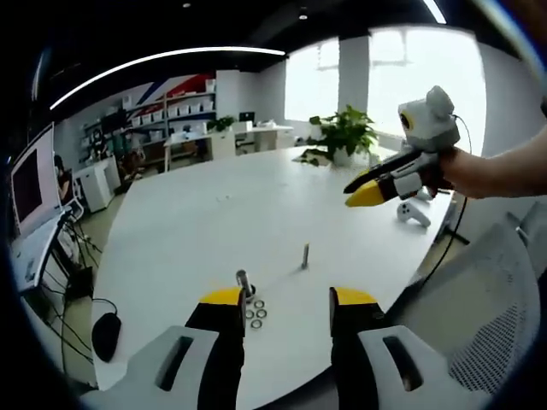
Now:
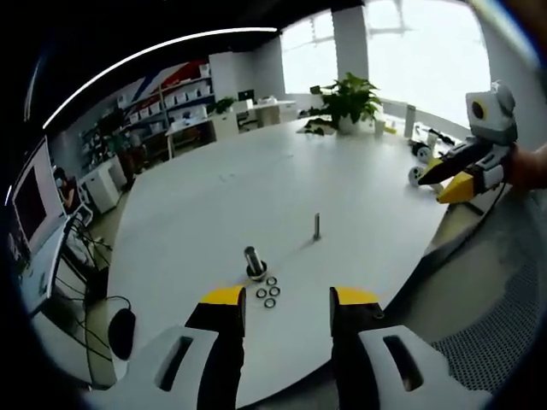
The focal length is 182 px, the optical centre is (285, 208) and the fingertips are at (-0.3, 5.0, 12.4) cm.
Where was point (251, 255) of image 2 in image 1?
[242, 278]
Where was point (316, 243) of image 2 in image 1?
[304, 271]
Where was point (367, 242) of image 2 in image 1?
[353, 271]
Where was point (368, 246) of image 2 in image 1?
[355, 275]
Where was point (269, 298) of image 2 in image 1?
[255, 319]
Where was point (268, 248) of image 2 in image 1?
[258, 272]
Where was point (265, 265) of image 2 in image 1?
[254, 288]
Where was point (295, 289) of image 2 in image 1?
[283, 312]
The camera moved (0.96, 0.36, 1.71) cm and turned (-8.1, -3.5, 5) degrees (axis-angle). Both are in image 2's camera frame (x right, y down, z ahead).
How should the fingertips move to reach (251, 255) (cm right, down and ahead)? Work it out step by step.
In image 1: (242, 278)
Lens distortion: too large to triangulate
Depth ≈ 25.5 cm
Right of the camera ≈ -4.9 cm
Down from the camera ≈ 6.8 cm
From the fingertips = (right, down, depth) − fingertips = (-4.9, 6.8, 25.5) − (-0.3, 5.0, 12.4) = (-4.6, 1.8, 13.1) cm
Would closing now pinch that exact spot? no
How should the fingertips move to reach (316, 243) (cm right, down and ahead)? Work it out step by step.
In image 1: (304, 271)
Lens distortion: small
Corrected for the turn = (304, 271) rotated by (8.1, 3.5, -5) degrees = (319, 242)
Shift in x = 319 − 316 = 3 px, too small to triangulate
Depth ≈ 34.2 cm
Right of the camera ≈ 6.0 cm
Down from the camera ≈ 6.8 cm
From the fingertips = (right, down, depth) − fingertips = (6.0, 6.8, 34.2) − (-0.3, 5.0, 12.4) = (6.3, 1.8, 21.8) cm
Would closing now pinch that exact spot? no
